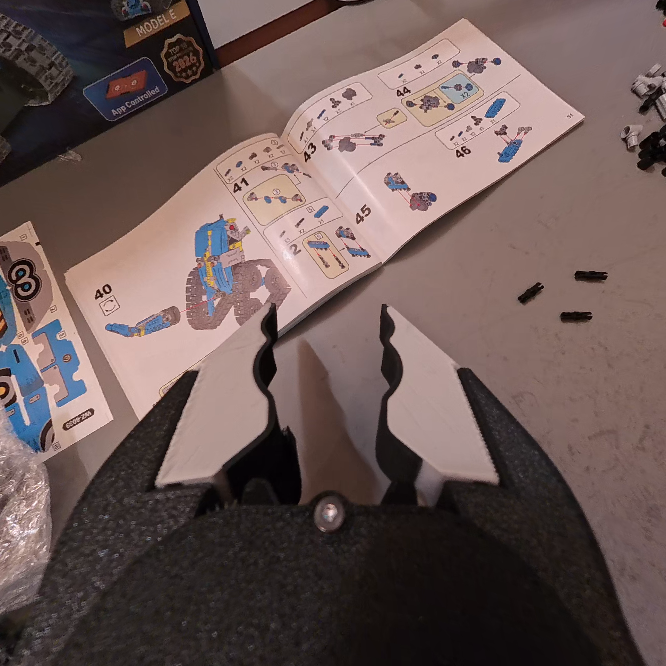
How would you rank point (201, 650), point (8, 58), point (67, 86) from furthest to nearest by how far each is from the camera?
point (67, 86) > point (8, 58) > point (201, 650)

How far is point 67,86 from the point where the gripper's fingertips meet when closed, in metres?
0.236

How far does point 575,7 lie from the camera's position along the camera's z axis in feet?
0.726

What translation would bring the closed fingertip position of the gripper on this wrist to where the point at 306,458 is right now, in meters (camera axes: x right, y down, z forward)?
(-0.016, 0.090, 0.016)

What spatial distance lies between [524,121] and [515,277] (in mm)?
119

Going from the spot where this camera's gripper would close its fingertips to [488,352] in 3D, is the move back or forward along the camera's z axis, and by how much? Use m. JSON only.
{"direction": "forward", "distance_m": 0.022}

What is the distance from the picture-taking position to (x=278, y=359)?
181 mm

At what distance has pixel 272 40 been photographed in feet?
0.760

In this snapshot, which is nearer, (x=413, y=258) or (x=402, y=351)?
(x=402, y=351)

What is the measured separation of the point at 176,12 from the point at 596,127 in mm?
300

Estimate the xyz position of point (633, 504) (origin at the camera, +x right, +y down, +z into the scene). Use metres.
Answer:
(0.166, 0.095, 0.154)

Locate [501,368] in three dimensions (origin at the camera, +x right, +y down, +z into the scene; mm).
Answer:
(104, 22, 172)

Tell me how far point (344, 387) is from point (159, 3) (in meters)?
0.270

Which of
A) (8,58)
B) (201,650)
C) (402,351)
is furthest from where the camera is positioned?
(8,58)

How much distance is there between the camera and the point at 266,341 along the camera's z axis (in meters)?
0.103

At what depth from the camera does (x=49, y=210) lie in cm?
21.1

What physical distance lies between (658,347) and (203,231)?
0.297m

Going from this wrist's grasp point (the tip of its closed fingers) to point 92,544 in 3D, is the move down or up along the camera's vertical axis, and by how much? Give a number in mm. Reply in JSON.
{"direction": "down", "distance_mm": 53}

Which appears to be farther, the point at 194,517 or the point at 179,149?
the point at 179,149

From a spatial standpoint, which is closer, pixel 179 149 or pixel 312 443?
pixel 312 443

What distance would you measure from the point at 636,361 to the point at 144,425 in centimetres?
25.1

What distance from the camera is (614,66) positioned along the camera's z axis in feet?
0.685

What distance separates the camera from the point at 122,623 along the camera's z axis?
0.130ft

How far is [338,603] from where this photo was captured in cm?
4.1

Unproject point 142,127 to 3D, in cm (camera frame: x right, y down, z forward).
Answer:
(-15.1, -16.3, 22.1)

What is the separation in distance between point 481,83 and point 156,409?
0.295 meters

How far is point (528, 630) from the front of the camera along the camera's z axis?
0.128 feet
